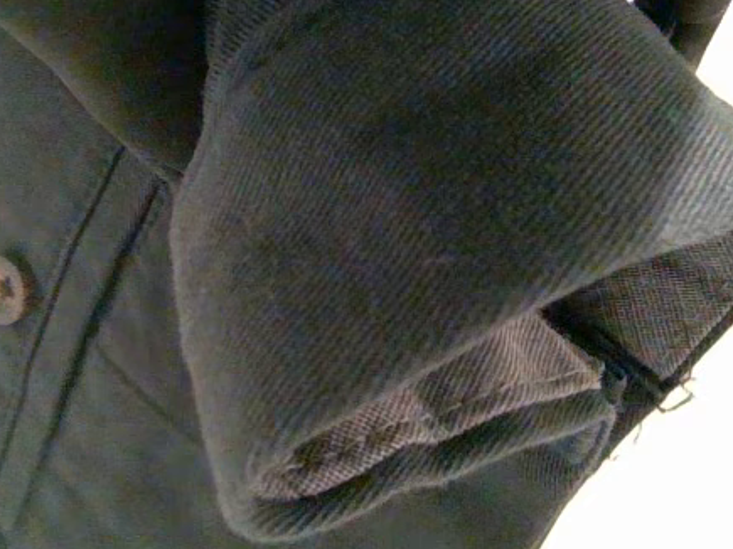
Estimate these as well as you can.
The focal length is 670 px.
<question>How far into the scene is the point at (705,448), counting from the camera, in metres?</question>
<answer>0.50 m</answer>
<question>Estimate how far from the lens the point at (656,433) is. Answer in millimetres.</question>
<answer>509 mm</answer>
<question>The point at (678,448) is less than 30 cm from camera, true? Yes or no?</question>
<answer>No</answer>
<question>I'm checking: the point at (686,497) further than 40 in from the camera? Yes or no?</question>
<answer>No</answer>
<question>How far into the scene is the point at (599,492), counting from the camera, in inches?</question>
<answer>20 in</answer>
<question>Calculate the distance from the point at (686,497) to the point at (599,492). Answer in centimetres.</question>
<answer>6 cm</answer>
